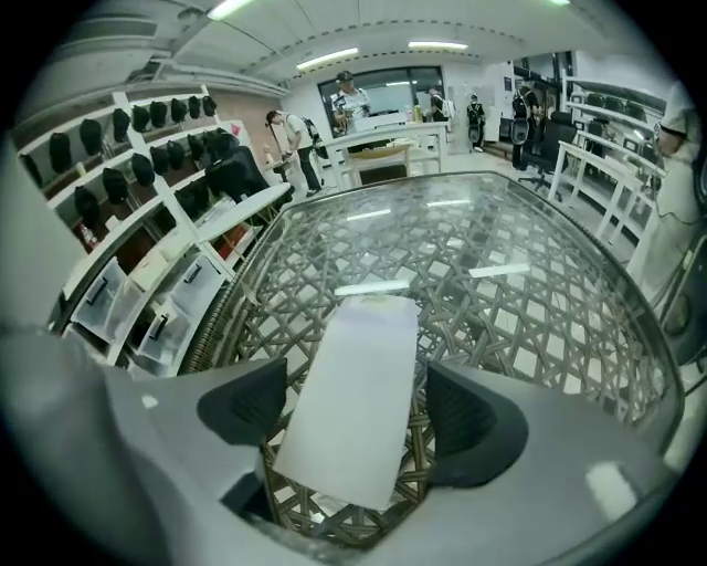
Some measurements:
Of the spot at (464, 161) and the spot at (345, 236), the one nearer the lens is the spot at (345, 236).
The estimated depth of the spot at (252, 274) from the camera is 10.7 in.
In this image, the depth of the spot at (361, 189) is roughly 15.8 in.
The picture puts the spot at (473, 213) at a depth of 9.6 in.
In this image, the depth of the spot at (225, 229) is roughly 19.2 in.
The camera sees the spot at (314, 203) at a depth of 16.4 in.
